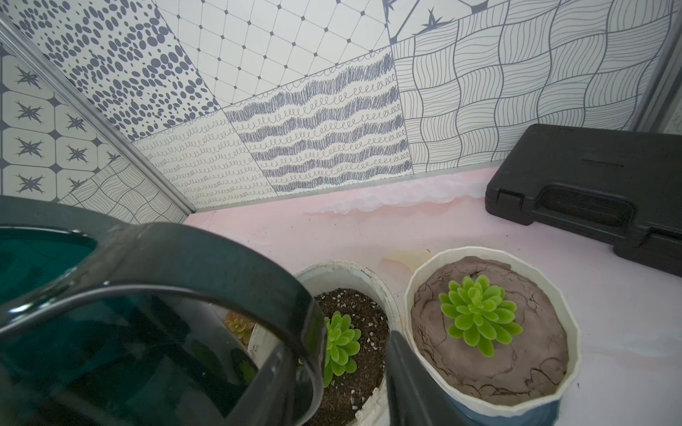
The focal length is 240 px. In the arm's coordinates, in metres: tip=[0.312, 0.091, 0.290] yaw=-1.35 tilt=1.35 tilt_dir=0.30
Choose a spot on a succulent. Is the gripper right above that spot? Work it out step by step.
Succulent: at (479, 318)
Going straight down, the gripper lands: below the image
Offset right in the image ≈ 0.082 m
Offset up in the image ≈ 0.067 m
Image right, in the arm's axes = (cos(yaw), sin(yaw)) = (cos(-1.35), sin(-1.35)) = (0.219, -0.976)
Image up, in the arm's axes = (-sin(yaw), cos(yaw)) = (0.976, 0.219)
Move = offset right × image right + offset up × image up = 0.082 × (0.219, -0.976) + 0.067 × (0.976, 0.219) = (0.083, -0.065) m
New position = tip + move = (0.312, 0.091) + (0.083, -0.065) = (0.395, 0.026) m
Length of the move = √(0.083² + (-0.065)²) = 0.105 m
Lined up (within 0.02 m)? 0.105 ≥ 0.02, so no
